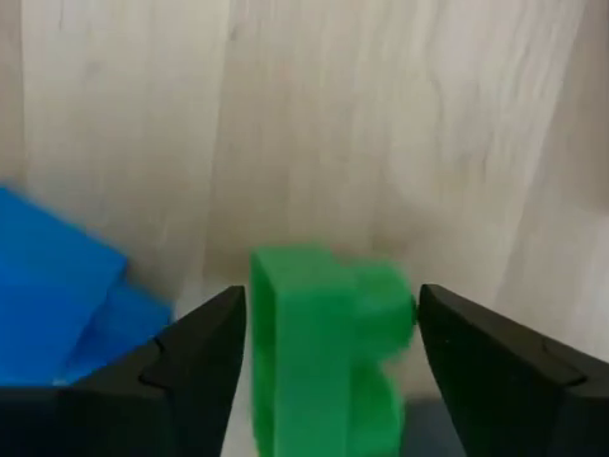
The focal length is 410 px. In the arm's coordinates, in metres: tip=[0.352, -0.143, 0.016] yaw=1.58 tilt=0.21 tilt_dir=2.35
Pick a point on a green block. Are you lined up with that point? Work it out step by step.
Green block: pixel (320, 343)
Going straight down, the gripper lands at: (330, 300)
Offset right in the picture ≈ -0.007 m
Offset up in the picture ≈ -0.003 m
Picture right, in the arm's axes = (cos(yaw), sin(yaw)) = (cos(1.58), sin(1.58)) = (-0.009, 1.000)
Picture up, in the arm's axes = (-sin(yaw), cos(yaw)) = (-1.000, -0.009)
Move = offset right × picture right + offset up × picture up = -0.007 × (-0.009, 1.000) + (-0.003) × (-1.000, -0.009) = (0.003, -0.007) m
New position = tip + move = (0.352, -0.143) + (0.003, -0.007) = (0.355, -0.150) m
Distance to move = √(0.003² + (-0.007)²) = 0.008 m
Lined up (within 0.02 m)? 0.008 < 0.02, so yes
